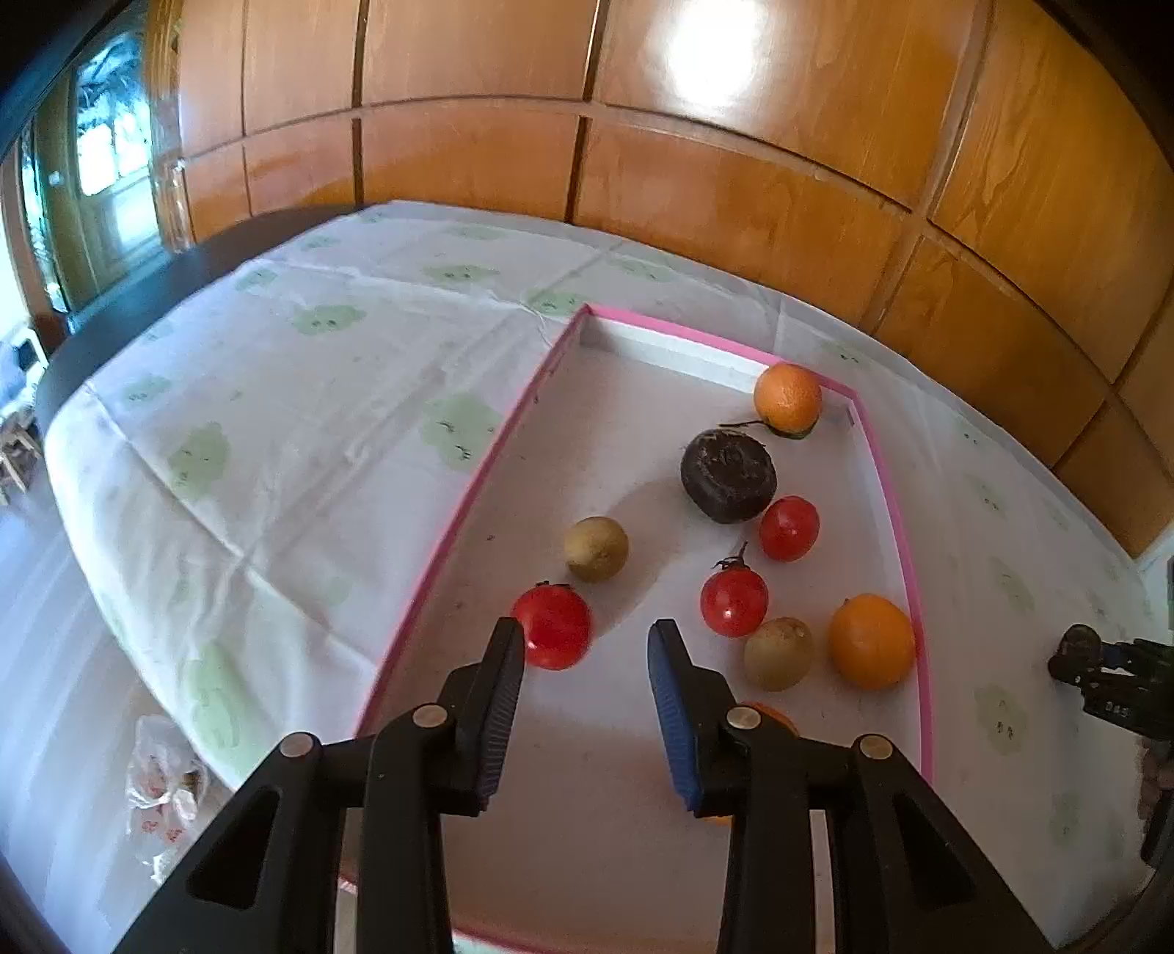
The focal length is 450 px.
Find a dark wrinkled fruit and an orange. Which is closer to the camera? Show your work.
Dark wrinkled fruit: at (727, 472), depth ≈ 18.7 cm
Orange: at (870, 634), depth ≈ 14.0 cm
Comparison: 14.0 < 18.7
Answer: orange
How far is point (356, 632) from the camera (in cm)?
14.6
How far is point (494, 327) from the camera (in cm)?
28.1
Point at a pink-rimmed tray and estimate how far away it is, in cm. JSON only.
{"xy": [585, 853], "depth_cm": 11.0}
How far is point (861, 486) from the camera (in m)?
0.221
